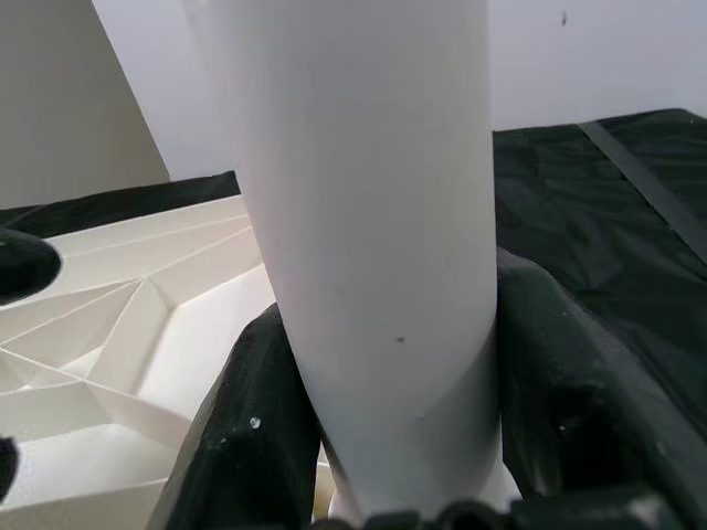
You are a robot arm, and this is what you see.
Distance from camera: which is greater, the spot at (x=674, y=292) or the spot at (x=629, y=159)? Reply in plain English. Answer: It would be the spot at (x=629, y=159).
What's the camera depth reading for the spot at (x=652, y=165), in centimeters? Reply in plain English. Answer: Roughly 42.8 cm from the viewpoint.
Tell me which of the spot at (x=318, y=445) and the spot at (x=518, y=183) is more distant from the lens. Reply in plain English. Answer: The spot at (x=518, y=183) is further.
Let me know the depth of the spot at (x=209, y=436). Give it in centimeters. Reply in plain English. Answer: 5.9 cm or so.
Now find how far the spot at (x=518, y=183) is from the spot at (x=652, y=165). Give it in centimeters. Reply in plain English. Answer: Best guess: 13.3 cm.
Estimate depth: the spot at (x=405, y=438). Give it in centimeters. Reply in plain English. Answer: About 6.8 cm from the camera.
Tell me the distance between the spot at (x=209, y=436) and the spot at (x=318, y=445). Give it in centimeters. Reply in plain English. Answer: That's roughly 2.4 cm.
